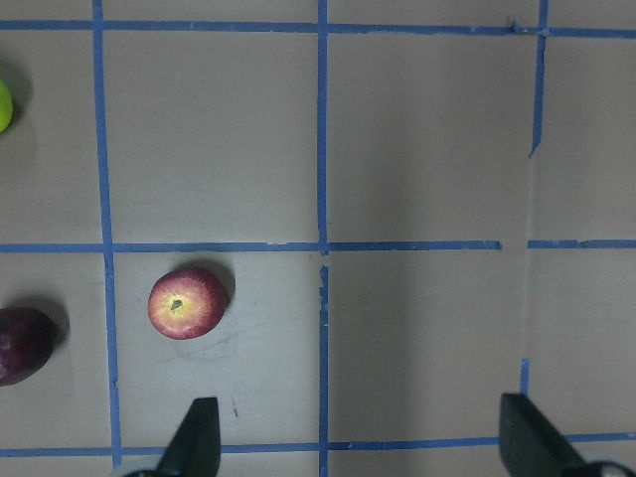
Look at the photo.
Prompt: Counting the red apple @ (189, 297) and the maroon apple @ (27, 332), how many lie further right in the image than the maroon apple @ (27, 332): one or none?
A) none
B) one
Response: B) one

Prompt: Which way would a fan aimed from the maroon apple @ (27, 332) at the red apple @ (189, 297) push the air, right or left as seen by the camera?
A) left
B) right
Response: B) right

